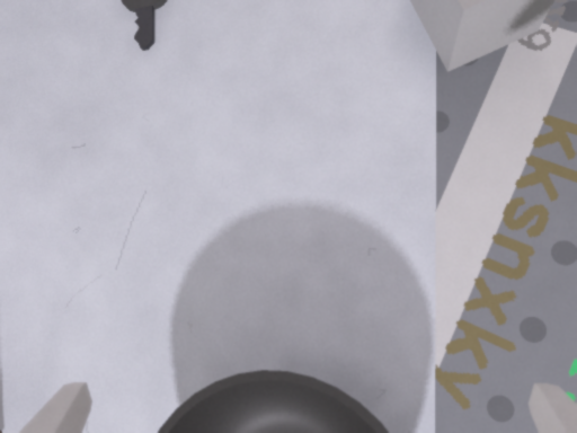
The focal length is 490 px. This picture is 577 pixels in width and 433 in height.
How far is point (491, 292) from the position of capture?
174 mm

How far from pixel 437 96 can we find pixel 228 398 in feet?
0.442

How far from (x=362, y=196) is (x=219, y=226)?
0.189ft

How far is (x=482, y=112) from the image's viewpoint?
0.611 ft

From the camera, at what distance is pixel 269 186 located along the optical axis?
19.7cm

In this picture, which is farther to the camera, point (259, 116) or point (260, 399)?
point (259, 116)

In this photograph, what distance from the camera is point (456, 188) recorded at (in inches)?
7.21

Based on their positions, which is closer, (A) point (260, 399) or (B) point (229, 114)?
(A) point (260, 399)

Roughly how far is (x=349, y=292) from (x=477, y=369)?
0.051m

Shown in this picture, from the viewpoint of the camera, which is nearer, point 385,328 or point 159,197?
point 385,328

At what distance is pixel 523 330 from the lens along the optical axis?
170 mm

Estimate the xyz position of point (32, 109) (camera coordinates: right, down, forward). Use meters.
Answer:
(-0.117, -0.048, 0.225)

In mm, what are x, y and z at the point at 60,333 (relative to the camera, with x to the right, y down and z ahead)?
(-94, 48, 203)

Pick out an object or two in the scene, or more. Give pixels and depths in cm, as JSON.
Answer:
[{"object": "key", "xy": [144, 19], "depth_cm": 21.8}]

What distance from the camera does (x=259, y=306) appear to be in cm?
18.9

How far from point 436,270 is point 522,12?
0.093 metres

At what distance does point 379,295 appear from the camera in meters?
0.181

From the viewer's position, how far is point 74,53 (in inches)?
8.89
